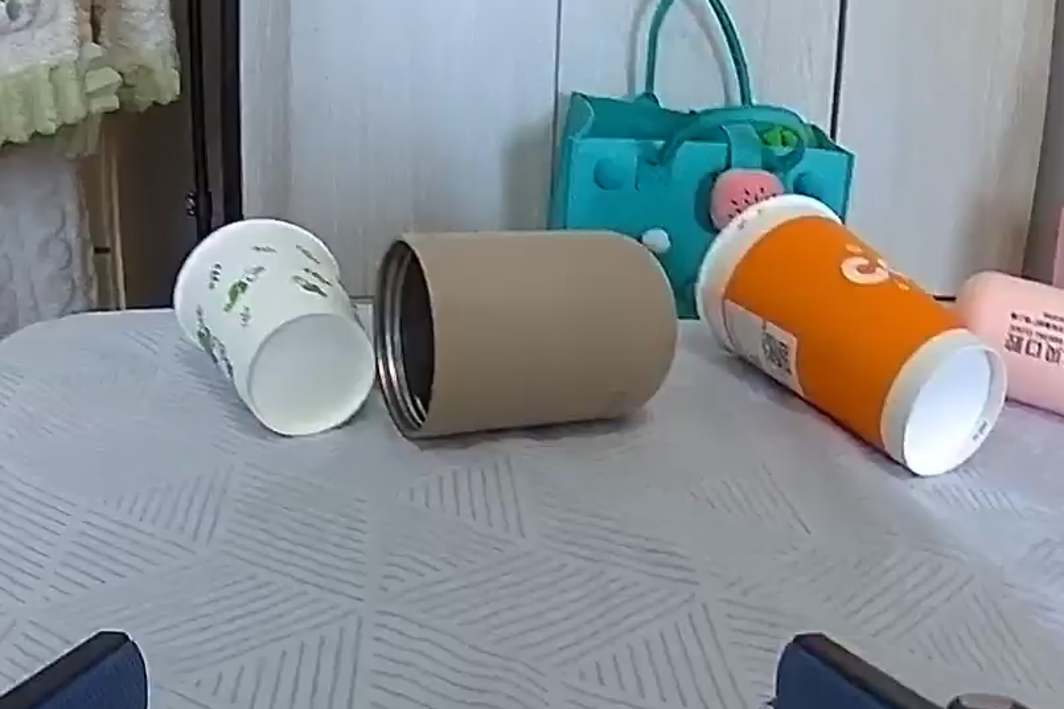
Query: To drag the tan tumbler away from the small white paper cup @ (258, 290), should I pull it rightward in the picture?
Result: Yes.
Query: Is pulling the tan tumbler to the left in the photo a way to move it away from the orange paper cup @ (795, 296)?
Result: Yes.
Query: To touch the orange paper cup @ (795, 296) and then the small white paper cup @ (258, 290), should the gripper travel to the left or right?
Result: Left.
